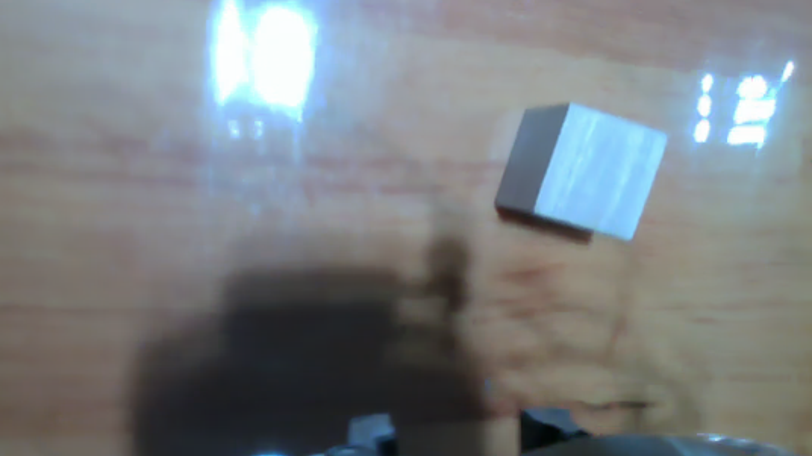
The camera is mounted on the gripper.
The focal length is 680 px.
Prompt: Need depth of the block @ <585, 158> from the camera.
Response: About 365 mm from the camera.

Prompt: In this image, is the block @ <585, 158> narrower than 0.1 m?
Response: Yes

